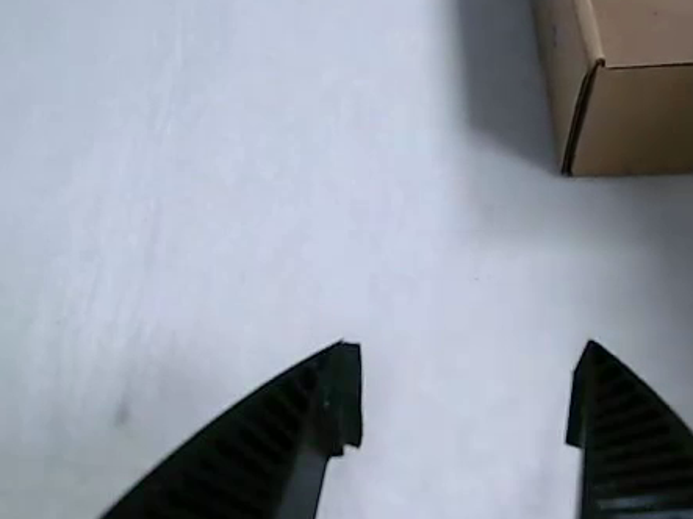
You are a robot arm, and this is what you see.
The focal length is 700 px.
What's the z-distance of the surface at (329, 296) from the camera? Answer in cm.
Roughly 21.2 centimeters.
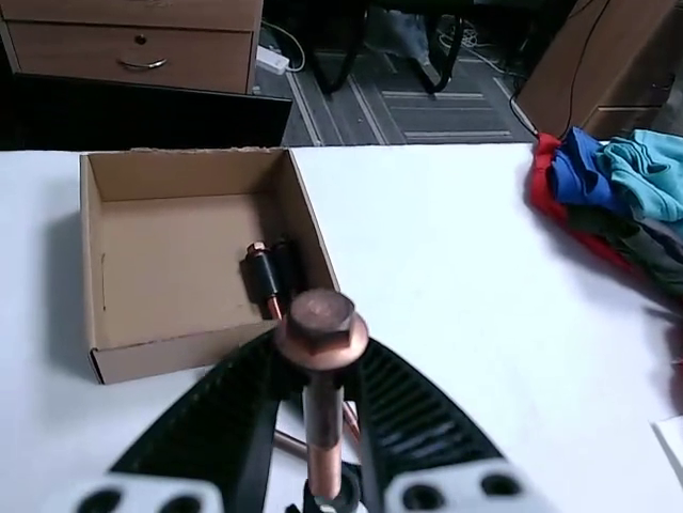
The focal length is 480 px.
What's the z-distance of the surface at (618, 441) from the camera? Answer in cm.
Roughly 35.7 centimeters.
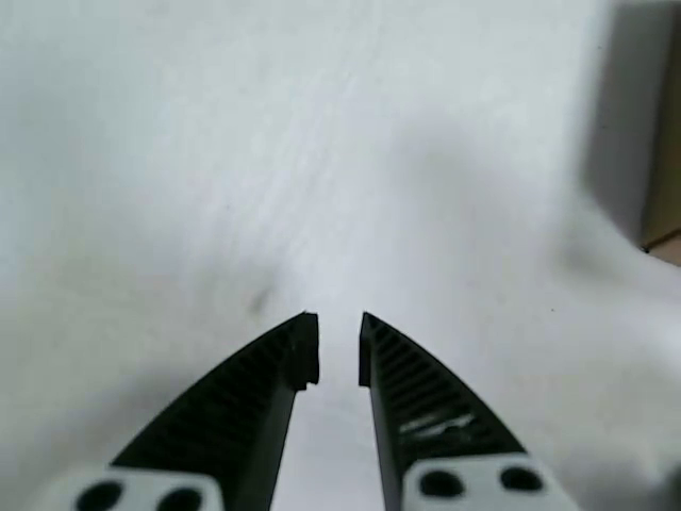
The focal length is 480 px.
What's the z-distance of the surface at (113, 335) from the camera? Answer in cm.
Roughly 15.8 centimeters.
